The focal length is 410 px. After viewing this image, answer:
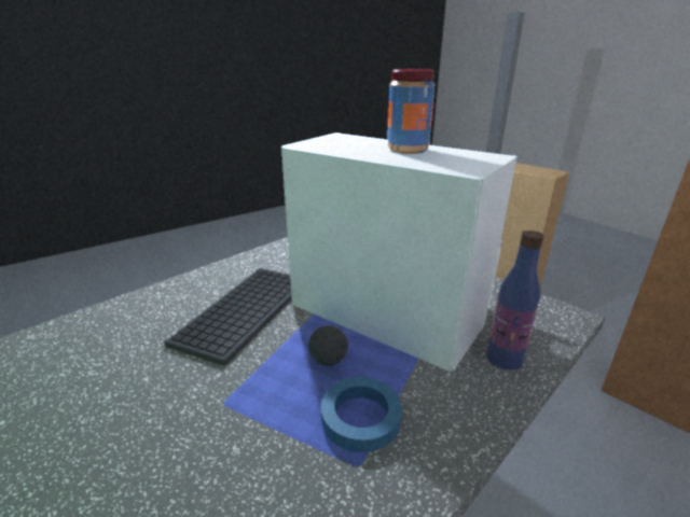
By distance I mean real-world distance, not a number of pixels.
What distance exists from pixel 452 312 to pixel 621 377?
61.58 inches

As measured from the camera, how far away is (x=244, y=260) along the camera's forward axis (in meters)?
1.03

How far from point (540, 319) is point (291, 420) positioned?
1.715ft

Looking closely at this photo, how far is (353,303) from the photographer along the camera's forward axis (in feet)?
2.42

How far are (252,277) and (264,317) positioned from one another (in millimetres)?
159

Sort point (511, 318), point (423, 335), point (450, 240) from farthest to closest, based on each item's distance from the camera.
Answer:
point (423, 335) > point (511, 318) > point (450, 240)

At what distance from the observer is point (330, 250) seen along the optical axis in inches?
28.46

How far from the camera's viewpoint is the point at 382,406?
60.0cm

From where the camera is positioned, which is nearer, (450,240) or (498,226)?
(450,240)

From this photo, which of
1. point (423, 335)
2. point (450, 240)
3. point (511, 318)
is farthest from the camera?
point (423, 335)

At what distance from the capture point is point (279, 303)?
82.4 centimetres

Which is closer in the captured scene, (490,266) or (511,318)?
(511,318)

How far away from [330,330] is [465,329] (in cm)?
21.8

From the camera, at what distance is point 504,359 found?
66.4cm

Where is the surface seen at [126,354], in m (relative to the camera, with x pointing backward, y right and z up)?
(-0.703, -0.378, -0.167)

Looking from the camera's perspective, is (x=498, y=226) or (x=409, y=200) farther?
(x=498, y=226)

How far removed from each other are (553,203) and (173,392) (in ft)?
5.82

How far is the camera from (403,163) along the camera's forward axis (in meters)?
0.60

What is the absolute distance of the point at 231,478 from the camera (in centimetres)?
49.8

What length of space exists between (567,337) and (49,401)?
86.6 centimetres

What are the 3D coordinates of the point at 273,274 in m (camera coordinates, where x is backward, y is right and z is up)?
(-0.927, -0.163, -0.036)

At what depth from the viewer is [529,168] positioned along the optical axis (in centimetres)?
191.7

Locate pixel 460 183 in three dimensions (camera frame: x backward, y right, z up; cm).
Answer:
(-53.9, 15.4, 9.9)
